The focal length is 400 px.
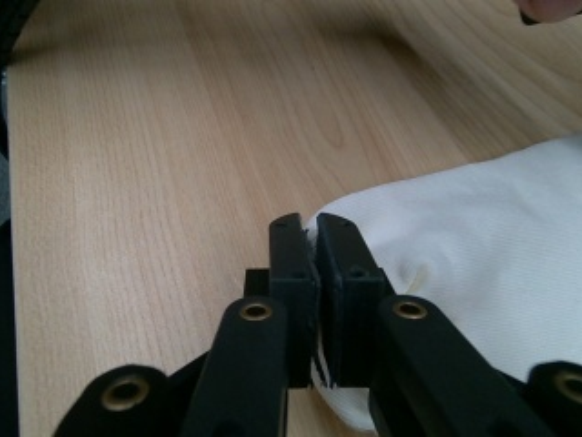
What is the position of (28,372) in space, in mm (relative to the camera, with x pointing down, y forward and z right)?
(47, 115, -80)

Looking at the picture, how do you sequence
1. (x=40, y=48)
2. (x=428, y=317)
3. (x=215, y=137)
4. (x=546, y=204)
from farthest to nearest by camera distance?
(x=40, y=48), (x=215, y=137), (x=546, y=204), (x=428, y=317)

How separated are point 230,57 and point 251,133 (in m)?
0.049

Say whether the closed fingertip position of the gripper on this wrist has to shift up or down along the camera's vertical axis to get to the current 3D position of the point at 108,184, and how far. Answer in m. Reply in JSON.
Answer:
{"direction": "up", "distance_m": 0.022}

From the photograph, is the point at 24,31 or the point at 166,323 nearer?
the point at 166,323

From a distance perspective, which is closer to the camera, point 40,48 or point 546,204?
point 546,204

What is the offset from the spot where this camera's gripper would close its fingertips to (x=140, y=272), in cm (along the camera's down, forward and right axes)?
(1.0, 2.1, -5.6)

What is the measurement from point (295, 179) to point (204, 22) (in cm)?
10.6

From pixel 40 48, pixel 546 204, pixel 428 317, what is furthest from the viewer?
pixel 40 48

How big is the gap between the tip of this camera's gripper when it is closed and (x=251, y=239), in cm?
3.5

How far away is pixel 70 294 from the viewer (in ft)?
0.420

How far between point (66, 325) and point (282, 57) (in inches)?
5.79

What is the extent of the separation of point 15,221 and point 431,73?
0.188 metres

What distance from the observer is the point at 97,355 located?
119 mm

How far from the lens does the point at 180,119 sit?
16.7cm

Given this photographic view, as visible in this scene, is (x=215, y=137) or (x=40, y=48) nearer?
(x=215, y=137)

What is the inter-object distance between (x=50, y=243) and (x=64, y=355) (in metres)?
0.041

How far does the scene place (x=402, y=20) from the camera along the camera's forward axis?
0.209m

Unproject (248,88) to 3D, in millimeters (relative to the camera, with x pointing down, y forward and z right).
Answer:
(-59, 179, -20)

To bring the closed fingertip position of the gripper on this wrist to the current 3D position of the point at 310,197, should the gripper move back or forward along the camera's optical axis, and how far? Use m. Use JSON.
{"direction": "forward", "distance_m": 0.039}

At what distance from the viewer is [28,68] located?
0.177 metres

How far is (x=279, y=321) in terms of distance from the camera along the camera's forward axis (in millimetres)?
67

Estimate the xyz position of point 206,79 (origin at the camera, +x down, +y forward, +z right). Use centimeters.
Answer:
(-6.4, 18.0, -3.9)

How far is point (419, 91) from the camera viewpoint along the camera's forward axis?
184 millimetres

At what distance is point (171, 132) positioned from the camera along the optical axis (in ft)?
0.537

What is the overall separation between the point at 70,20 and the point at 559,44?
25.1cm

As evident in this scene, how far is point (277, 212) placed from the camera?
0.485 feet
